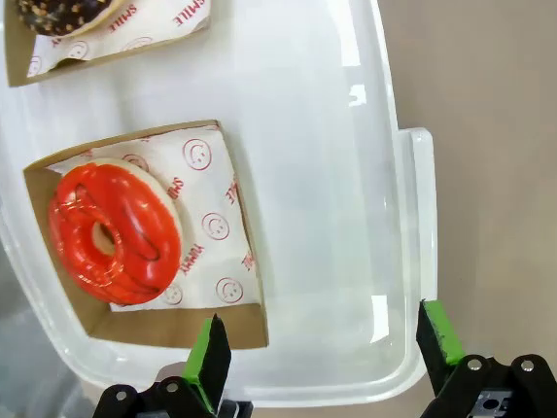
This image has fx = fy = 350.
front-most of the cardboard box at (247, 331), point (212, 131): Point (212, 131)
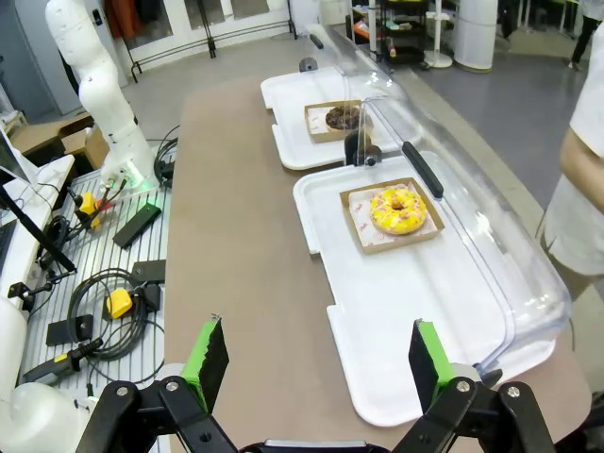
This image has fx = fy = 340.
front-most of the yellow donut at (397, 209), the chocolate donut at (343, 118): The yellow donut
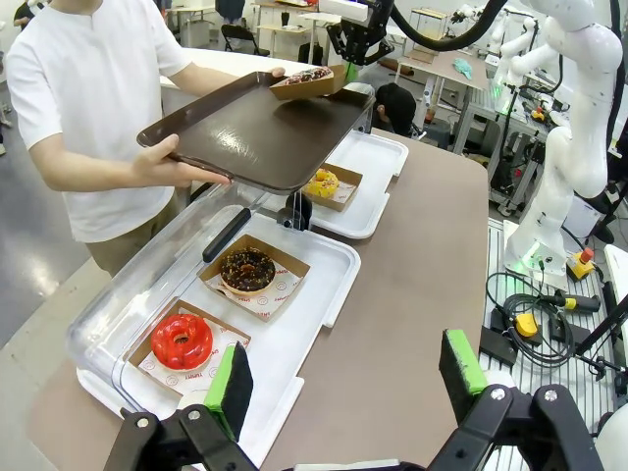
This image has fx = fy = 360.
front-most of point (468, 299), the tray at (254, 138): The tray at (254, 138)
